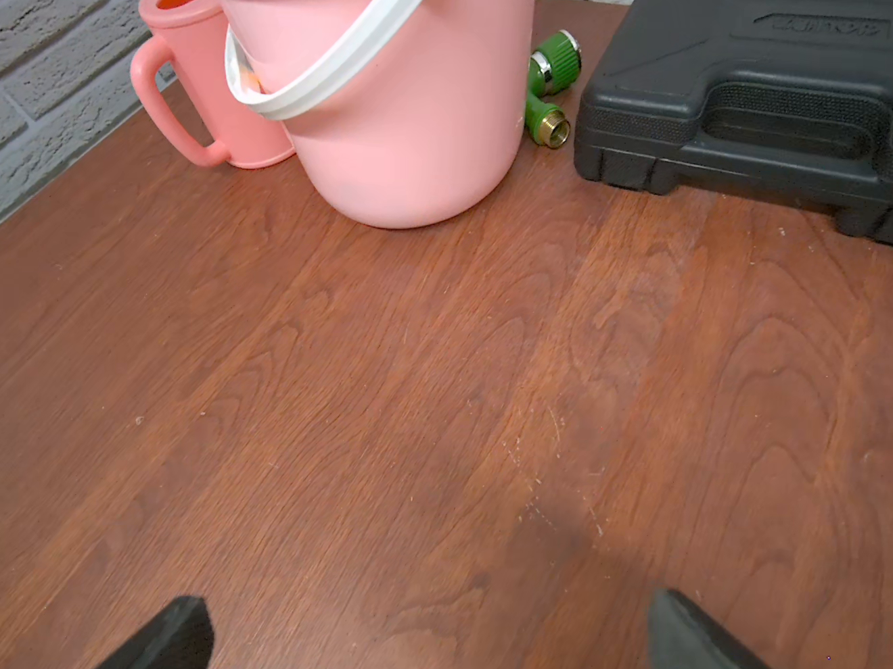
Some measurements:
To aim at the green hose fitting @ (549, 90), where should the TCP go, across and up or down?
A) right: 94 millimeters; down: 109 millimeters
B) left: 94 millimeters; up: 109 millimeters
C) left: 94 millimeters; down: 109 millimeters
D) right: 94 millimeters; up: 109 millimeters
D) right: 94 millimeters; up: 109 millimeters
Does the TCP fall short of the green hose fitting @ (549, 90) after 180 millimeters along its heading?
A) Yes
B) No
A) Yes
